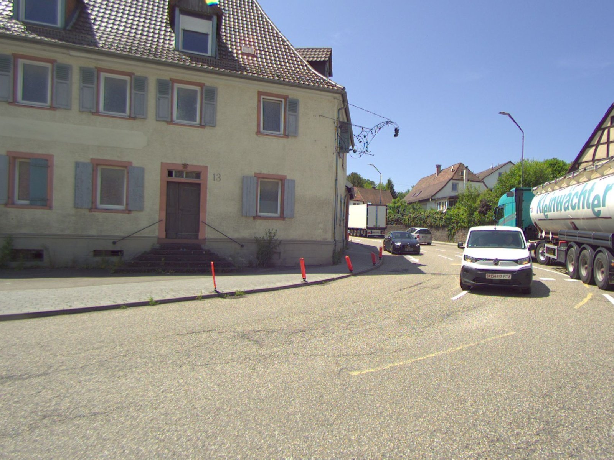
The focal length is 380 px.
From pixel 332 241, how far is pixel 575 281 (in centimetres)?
901

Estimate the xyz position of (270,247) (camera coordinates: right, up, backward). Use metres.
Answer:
(-1.41, -0.64, -14.74)

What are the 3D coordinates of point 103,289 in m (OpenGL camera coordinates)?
(-4.64, -1.30, -8.85)

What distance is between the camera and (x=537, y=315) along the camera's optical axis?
22.6 feet

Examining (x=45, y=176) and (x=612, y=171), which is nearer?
(x=612, y=171)

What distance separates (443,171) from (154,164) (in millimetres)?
50714

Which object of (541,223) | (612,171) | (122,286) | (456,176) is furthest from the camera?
(456,176)

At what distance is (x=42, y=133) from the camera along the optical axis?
1290 centimetres

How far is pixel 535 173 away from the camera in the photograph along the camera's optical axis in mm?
27446

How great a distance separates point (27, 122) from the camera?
41.9ft

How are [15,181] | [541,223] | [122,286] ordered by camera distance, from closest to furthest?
1. [122,286]
2. [15,181]
3. [541,223]

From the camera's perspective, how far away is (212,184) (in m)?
14.4

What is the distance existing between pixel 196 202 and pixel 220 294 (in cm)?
622

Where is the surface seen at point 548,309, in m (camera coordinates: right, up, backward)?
(4.85, -1.54, -7.34)

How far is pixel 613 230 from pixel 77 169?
54.5ft

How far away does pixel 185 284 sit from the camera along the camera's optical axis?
9732mm

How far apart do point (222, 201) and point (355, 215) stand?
3497 cm

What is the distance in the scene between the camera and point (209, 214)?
14.4 meters

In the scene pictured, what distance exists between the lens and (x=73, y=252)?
13.1m

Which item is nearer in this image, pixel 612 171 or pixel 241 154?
pixel 612 171

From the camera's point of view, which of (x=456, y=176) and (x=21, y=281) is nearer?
(x=21, y=281)

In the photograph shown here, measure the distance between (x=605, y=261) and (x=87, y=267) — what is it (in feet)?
51.4

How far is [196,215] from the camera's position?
14.3 m
